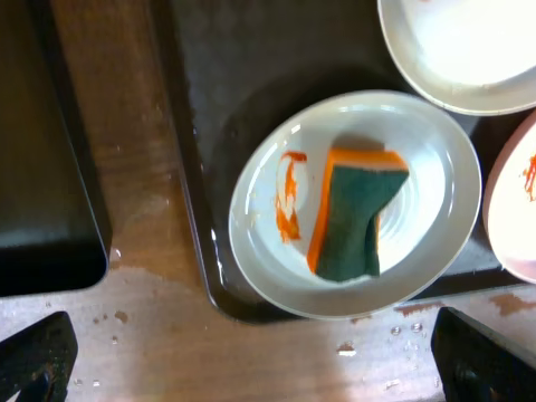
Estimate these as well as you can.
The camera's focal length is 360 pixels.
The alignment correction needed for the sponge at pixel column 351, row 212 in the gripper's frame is 7 cm to the right and 4 cm down.
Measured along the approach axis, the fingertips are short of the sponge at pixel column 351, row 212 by 15 cm.
